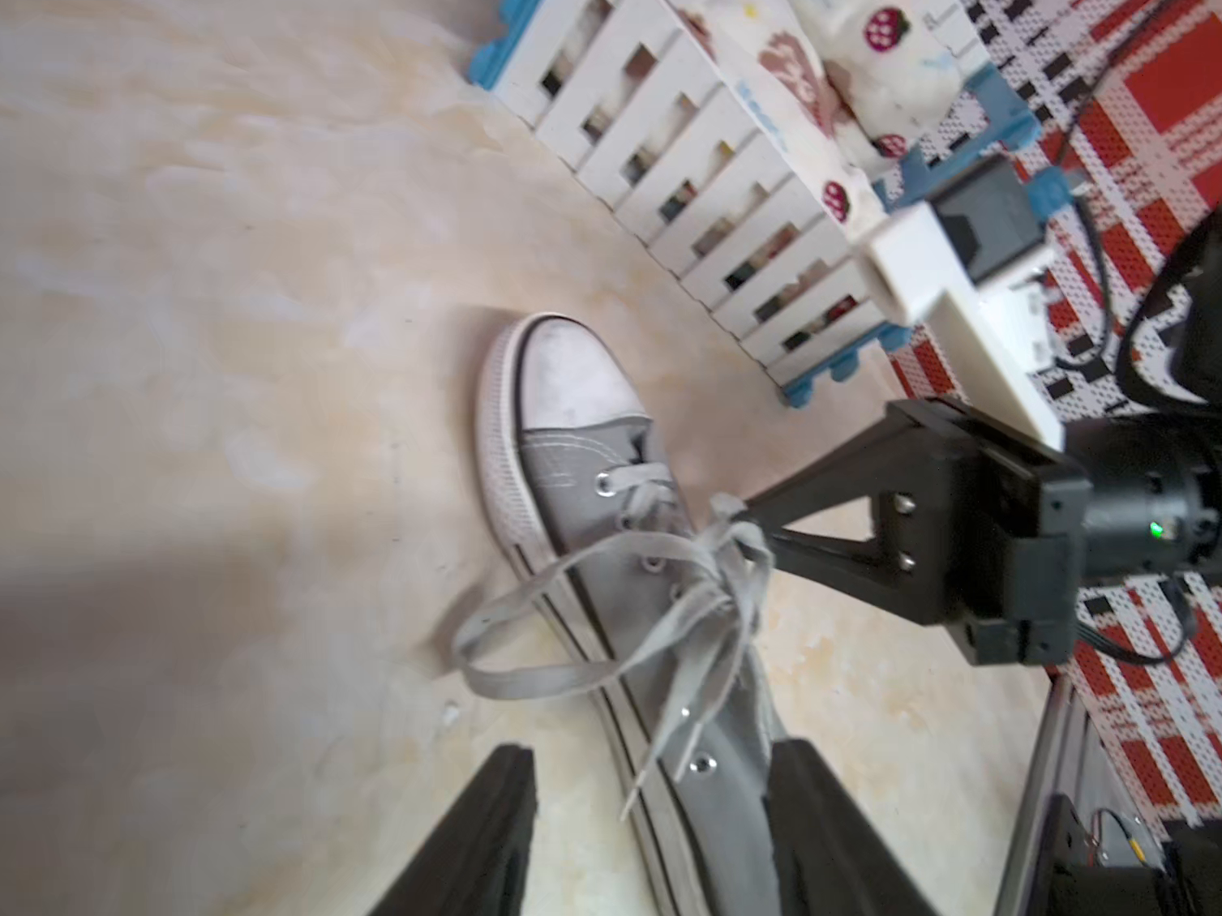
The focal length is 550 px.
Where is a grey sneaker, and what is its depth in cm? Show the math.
Position in the image: (647, 594)
Edge pixels: (455, 637), (752, 635)
Apparent span = √((752 − 455)² + (637 − 635)²) = 297 px
Real span ≈ 9.7 cm
Distance = focal length × real span ÷ apparent span = 550 × 9.7 ÷ 297 = 18.0 cm
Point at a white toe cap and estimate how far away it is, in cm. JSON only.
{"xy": [576, 391], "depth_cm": 21.1}
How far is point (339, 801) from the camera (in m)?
0.146
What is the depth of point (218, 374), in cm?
16.8
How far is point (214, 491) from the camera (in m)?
0.155
